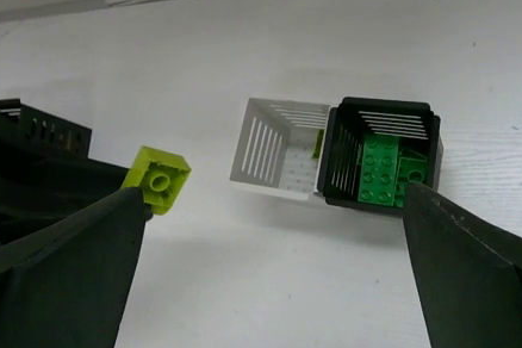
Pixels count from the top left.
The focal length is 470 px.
**Which way is the black bin at (x=391, y=126), left or right of the gripper jaws?**
right

**Which way is the lego at (x=159, y=172), left or right of the gripper jaws?**
left

**How far is the white bin at (x=275, y=160) in front of your fingers, counting only the gripper's forward direction? (in millimetres) No need to be exact.**
203 mm or so.

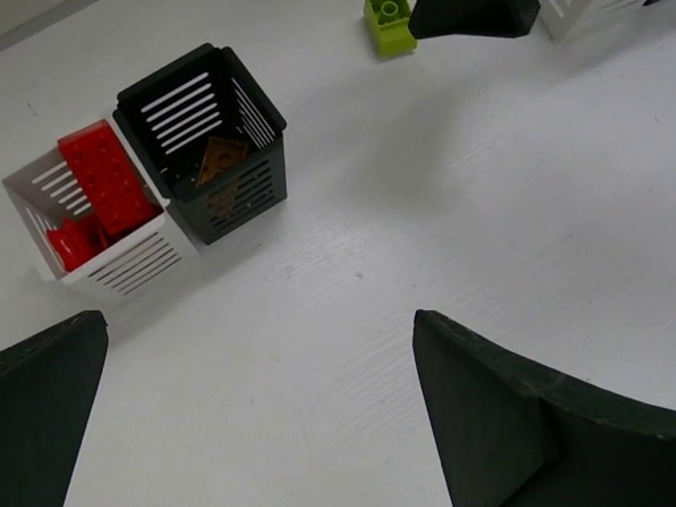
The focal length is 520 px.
**Which way is the black slatted bin at (x=202, y=98), left or right of the gripper jaws?**
left

**Which way is the yellow-green lego at (x=387, y=7), left or right of the gripper jaws?**
right

**How far is the black slatted bin at (x=202, y=98) in front of your fingers, counting only the gripper's forward direction? (in millimetres) No need to be exact.**
237 mm or so.

